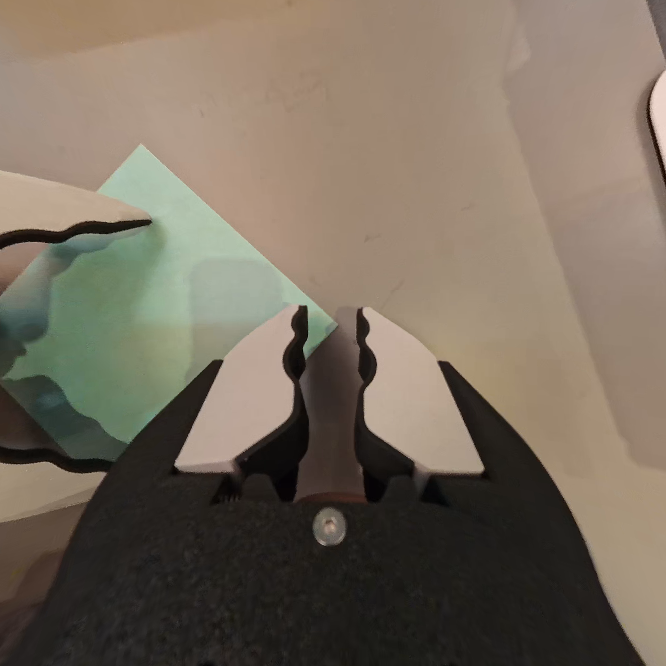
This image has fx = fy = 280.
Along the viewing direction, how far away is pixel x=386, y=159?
15.5cm
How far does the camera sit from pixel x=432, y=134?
15.4cm
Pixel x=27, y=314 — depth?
15.8cm
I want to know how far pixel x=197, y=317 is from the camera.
15.5cm
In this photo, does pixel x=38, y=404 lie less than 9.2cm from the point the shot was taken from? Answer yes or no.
No
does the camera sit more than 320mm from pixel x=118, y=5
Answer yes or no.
No
